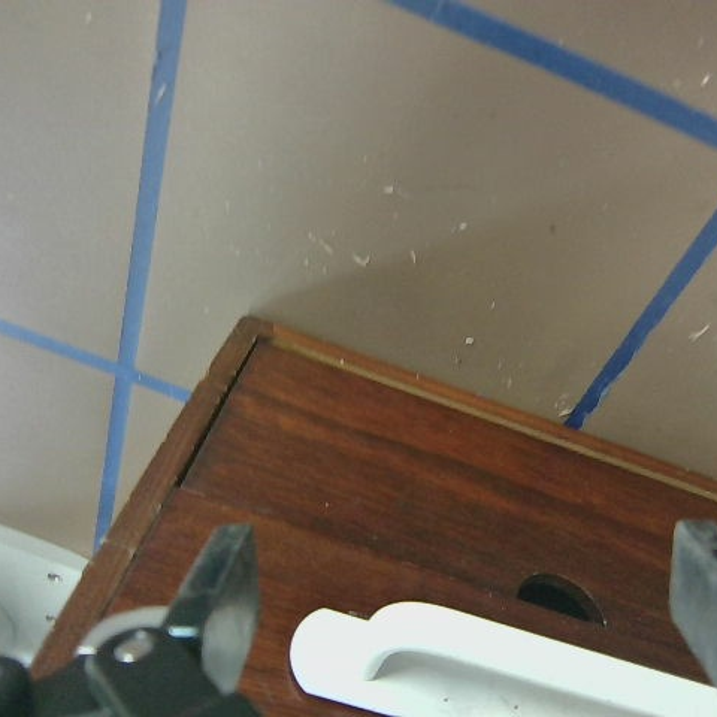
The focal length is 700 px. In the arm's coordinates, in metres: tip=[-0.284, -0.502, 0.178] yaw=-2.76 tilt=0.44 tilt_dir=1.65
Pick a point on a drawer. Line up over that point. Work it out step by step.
Drawer: pixel (493, 477)
Going straight down, the gripper lands at: (503, 204)
Offset right in the picture ≈ 0.004 m
Offset up in the picture ≈ -0.115 m
Picture right, in the arm's axes = (cos(yaw), sin(yaw)) = (cos(-2.76), sin(-2.76)) = (-0.928, -0.372)
Picture up, in the arm's axes = (-sin(yaw), cos(yaw)) = (0.372, -0.928)
Move = offset right × picture right + offset up × picture up = 0.004 × (-0.928, -0.372) + (-0.115) × (0.372, -0.928) = (-0.046, 0.105) m
New position = tip + move = (-0.284, -0.502) + (-0.046, 0.105) = (-0.330, -0.397) m
Distance to move = √((-0.046)² + 0.105²) = 0.115 m
Lined up already (within 0.02 m)? 0.115 ≥ 0.02, so no
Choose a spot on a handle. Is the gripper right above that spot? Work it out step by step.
Handle: pixel (520, 665)
Going straight down, the gripper lands at: (503, 204)
Offset right in the picture ≈ 0.018 m
Offset up in the picture ≈ -0.092 m
Picture right, in the arm's axes = (cos(yaw), sin(yaw)) = (cos(-2.76), sin(-2.76)) = (-0.928, -0.372)
Picture up, in the arm's axes = (-sin(yaw), cos(yaw)) = (0.372, -0.928)
Move = offset right × picture right + offset up × picture up = 0.018 × (-0.928, -0.372) + (-0.092) × (0.372, -0.928) = (-0.051, 0.079) m
New position = tip + move = (-0.284, -0.502) + (-0.051, 0.079) = (-0.335, -0.423) m
Distance to move = √((-0.051)² + 0.079²) = 0.094 m
Lined up (within 0.02 m)? 0.094 ≥ 0.02, so no
